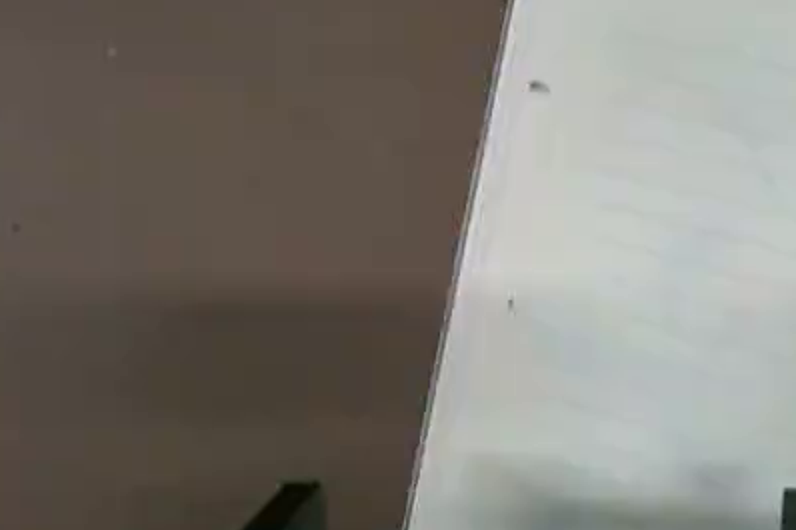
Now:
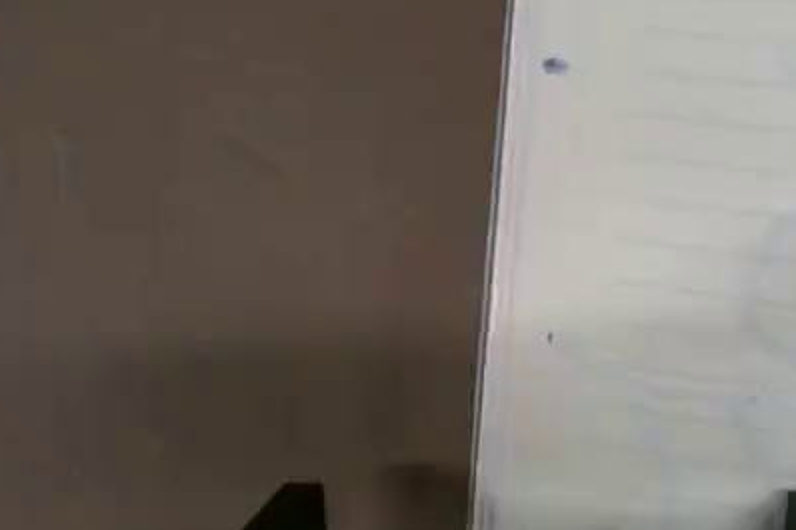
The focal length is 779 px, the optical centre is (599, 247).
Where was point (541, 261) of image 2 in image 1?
[508, 244]
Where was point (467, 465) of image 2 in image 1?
[427, 404]
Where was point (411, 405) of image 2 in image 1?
[386, 350]
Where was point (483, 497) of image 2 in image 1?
[437, 432]
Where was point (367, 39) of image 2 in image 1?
[384, 41]
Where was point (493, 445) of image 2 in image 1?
[451, 390]
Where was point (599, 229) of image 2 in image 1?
[559, 223]
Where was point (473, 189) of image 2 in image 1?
[459, 178]
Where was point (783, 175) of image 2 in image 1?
[712, 198]
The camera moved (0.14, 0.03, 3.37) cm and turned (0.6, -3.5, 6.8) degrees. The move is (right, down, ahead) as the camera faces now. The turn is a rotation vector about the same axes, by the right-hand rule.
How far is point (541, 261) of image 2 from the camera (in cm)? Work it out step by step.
In image 1: (508, 244)
Lens distortion: small
Corrected for the turn = (508, 244) rotated by (-0.6, 3.5, -6.8) degrees = (557, 260)
Disparity in x = 557 − 541 = 16 px
Pixels from centre = 557 − 599 = -42 px
Depth = (focal length × move right − pixels from centre × move ahead) ÷ disparity = (779 × 0.14 − (-42) × 3.37) ÷ 16 = (109.06 − (-141.54)) ÷ 16 = 250.6 ÷ 16 = 15.7 cm
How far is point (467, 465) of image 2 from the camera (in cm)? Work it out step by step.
In image 1: (427, 404)
Lens distortion: small
Corrected for the turn = (427, 404) rotated by (-0.6, 3.5, -6.8) degrees = (496, 427)
Disparity in y = 427 − 465 = -38 px
Pixels from centre = 427 − 247 = 180 px
Depth = (focal length × move down − pixels from centre × move ahead) ÷ disparity = (779 × 0.03 − 180 × 3.37) ÷ (-38) = (23.37 − 606.6) ÷ (-38) = -583.23 ÷ (-38) = 15.3 cm
